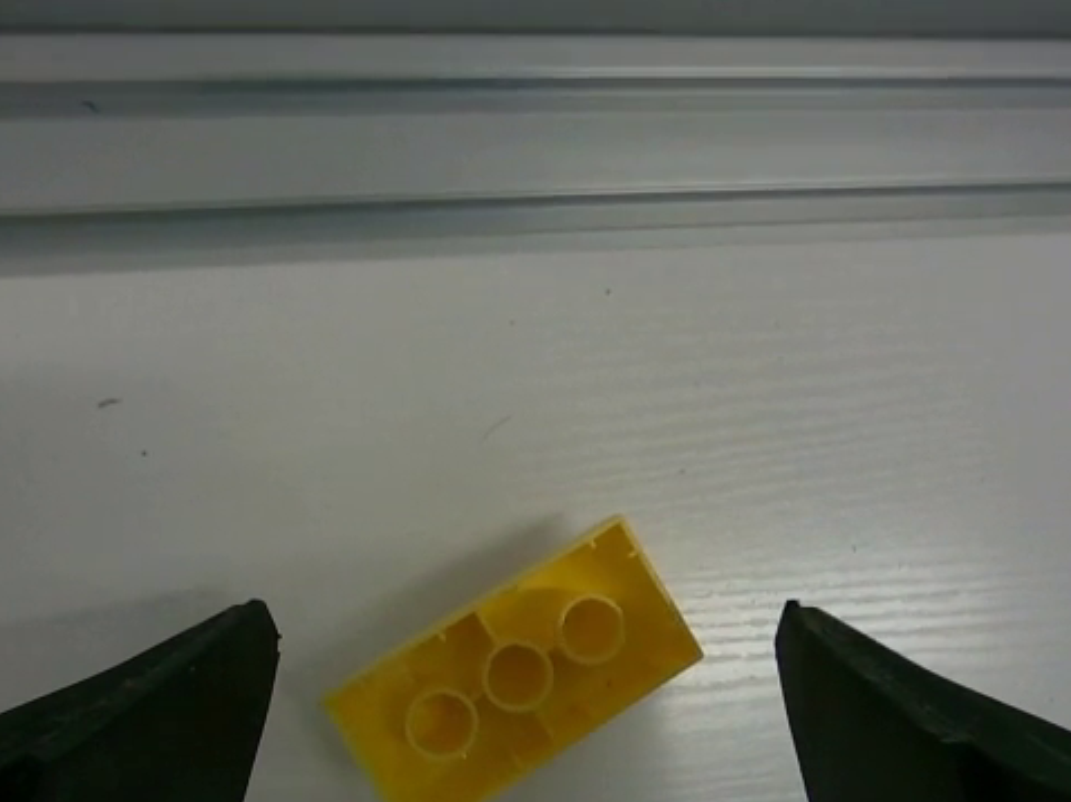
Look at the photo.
The 3D distance between the table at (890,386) and the metal rail at (556,113) comes to 9.7 centimeters.
A gripper closing on the yellow brick needs an opening of about 3.1 centimeters.
The longest visible dimension of the yellow brick is 6.2 centimeters.
The camera sees the table at a depth of 20.0 centimeters.
Between the metal rail and the yellow brick, the one that comes first in depth is the yellow brick.
